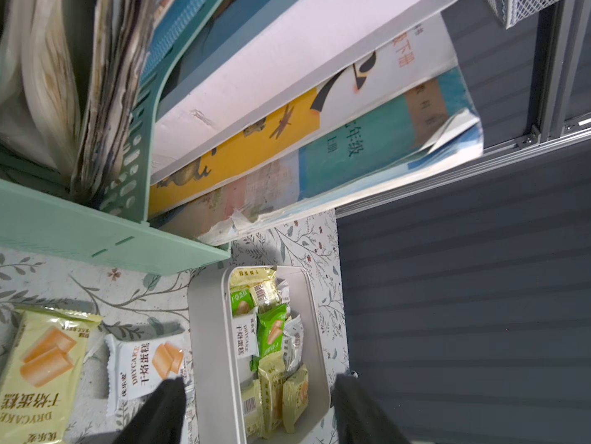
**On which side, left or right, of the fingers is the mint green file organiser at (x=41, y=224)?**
Easy: left.

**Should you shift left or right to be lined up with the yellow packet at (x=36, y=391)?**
Easy: left.

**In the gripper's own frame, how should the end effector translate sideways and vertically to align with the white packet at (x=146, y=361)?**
To line the gripper up with the white packet at (x=146, y=361) in its own frame, it should move 91 millimetres to the left and 107 millimetres down.

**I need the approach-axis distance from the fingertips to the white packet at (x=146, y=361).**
Around 100 millimetres forward.

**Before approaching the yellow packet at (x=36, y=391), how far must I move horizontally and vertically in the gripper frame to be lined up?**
The sideways and vertical offset from the gripper's axis to the yellow packet at (x=36, y=391) is 137 millimetres to the left and 74 millimetres down.

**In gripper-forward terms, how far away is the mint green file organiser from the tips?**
83 millimetres along the approach axis.

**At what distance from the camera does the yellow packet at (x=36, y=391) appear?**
The yellow packet at (x=36, y=391) sits about 174 millimetres away.

